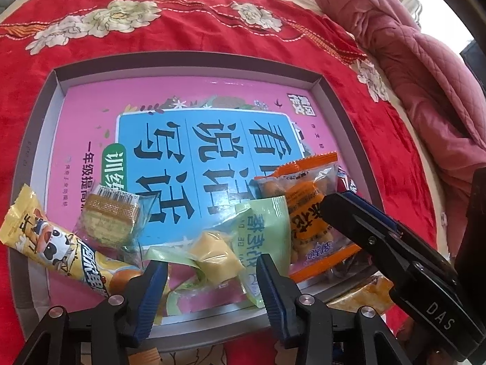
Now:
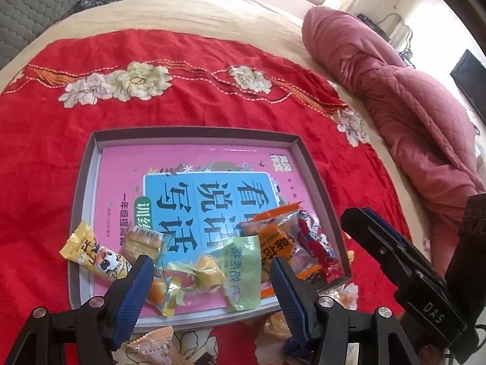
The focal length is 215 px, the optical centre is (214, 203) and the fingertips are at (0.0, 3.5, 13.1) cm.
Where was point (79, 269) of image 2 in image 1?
[26, 258]
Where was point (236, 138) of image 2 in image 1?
[245, 69]
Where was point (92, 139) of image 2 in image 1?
[52, 77]
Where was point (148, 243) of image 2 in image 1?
[115, 213]
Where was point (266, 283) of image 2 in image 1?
[294, 266]
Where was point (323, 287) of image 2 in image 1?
[361, 270]
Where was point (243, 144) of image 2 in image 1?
[253, 79]
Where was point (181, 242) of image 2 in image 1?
[170, 208]
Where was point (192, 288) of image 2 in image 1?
[191, 285]
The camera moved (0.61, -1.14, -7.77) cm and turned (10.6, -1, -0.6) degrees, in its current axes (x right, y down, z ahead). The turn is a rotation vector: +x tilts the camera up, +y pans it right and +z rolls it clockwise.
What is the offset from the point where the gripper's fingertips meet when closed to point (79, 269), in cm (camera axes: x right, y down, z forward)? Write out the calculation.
Same point in image 1: (26, 258)
Lens distortion: too large to triangulate
Depth by eye: about 17.2 cm
Right of the camera: about -13.1 cm
Down from the camera: about 6.4 cm
From the fingertips = (right, down, depth) - fingertips = (-13.1, 6.4, 17.2) - (0.0, 3.5, 13.1) = (-13.1, 2.9, 4.1) cm
Between the fingers? no
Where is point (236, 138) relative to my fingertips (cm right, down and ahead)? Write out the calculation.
Same point in image 1: (245, 69)
Lens distortion: too large to triangulate
Depth by eye: about 29.5 cm
Right of the camera: about 3.2 cm
Down from the camera: about -9.3 cm
From the fingertips = (right, down, depth) - fingertips = (3.2, -9.3, 29.5) - (0.0, 3.5, 13.1) = (3.2, -12.8, 16.4) cm
Between the fingers? no
